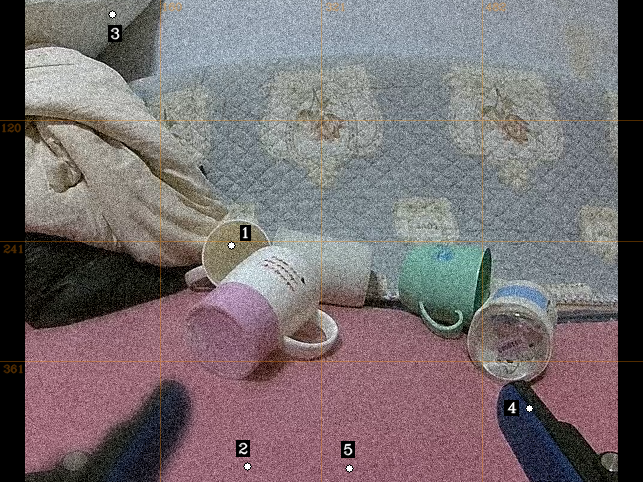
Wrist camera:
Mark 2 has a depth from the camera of 17.8 centimeters.
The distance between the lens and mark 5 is 18.3 centimeters.
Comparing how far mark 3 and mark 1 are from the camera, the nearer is mark 1.
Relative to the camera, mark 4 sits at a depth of 8.3 centimeters.
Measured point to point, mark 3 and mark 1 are 60.3 centimeters apart.
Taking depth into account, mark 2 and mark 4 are 16.1 centimeters apart.
